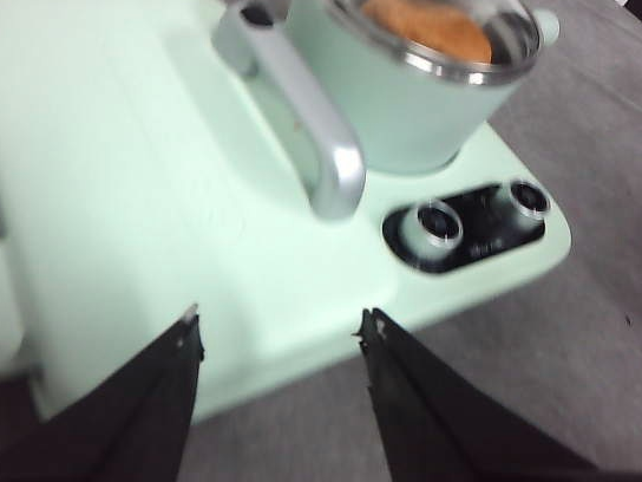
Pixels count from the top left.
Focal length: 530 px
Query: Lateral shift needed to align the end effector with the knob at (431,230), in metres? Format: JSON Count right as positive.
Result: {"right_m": 0.083}
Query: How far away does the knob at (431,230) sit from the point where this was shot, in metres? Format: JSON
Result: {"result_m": 0.307}
